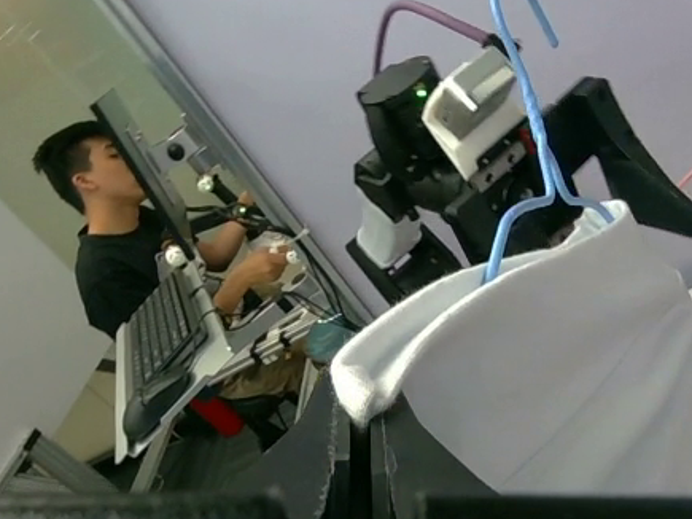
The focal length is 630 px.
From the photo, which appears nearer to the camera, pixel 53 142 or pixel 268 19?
pixel 268 19

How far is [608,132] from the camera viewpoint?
38.3 centimetres

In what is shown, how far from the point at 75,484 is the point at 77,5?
181.4 centimetres

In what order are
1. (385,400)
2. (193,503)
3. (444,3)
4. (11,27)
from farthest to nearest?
(11,27) > (444,3) > (385,400) > (193,503)

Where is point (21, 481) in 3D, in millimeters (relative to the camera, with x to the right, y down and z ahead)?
(-1139, 780, 2180)

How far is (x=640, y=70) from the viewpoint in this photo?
2.429ft

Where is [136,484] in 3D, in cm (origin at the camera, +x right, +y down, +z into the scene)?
(-99.3, 106.7, 292.9)

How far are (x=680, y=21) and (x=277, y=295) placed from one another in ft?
2.120

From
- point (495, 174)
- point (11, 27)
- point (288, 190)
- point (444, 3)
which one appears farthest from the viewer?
point (11, 27)

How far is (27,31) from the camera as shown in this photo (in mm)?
2503

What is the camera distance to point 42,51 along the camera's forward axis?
99.76 inches

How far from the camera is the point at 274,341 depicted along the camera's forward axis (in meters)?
1.585

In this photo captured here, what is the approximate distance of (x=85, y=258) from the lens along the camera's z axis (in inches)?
63.93

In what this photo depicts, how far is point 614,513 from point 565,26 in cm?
78.8

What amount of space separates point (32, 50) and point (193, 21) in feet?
6.765

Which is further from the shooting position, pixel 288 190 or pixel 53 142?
pixel 53 142

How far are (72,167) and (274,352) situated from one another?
69.3cm

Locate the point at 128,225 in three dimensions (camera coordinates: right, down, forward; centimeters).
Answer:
(-55.8, -8.6, 162.5)

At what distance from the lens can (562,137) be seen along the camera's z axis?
0.394 m

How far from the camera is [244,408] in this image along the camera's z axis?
1.999m

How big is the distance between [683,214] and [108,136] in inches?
22.76

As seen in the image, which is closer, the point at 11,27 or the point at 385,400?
the point at 385,400

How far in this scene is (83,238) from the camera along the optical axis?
167.8 cm
